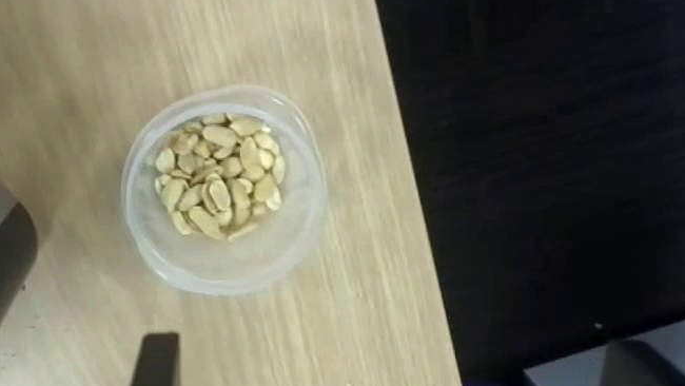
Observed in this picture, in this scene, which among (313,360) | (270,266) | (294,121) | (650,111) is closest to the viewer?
(270,266)

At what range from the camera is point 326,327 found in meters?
0.453

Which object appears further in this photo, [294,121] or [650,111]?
[650,111]

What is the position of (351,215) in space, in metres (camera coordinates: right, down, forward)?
(0.004, 0.013, 0.434)

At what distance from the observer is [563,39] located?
4.045 ft

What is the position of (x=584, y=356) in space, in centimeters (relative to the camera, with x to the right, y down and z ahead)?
(40.1, 27.7, 133.1)

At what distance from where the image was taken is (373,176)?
1.402 feet

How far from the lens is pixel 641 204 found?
52.21 inches

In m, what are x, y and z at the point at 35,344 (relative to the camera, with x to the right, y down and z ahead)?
(-0.180, 0.088, 0.432)

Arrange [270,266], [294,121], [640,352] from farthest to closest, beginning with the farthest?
[294,121], [270,266], [640,352]

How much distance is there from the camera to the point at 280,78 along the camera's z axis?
0.406 metres

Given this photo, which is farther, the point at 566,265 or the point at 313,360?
the point at 566,265

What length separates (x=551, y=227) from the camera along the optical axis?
1316mm

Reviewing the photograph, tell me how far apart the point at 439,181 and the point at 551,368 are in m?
0.367

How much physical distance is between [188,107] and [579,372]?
1.097 metres

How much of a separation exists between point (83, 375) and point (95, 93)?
0.558ft

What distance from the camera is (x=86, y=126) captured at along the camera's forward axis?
39.9 centimetres

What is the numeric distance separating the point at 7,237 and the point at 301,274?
16.4 centimetres

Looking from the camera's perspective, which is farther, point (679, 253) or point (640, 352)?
point (679, 253)

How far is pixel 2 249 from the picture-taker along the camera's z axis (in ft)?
1.127

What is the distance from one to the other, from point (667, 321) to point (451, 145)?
20.03 inches

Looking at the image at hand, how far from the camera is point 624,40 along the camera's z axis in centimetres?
124.8

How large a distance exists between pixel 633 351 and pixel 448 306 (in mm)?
1194
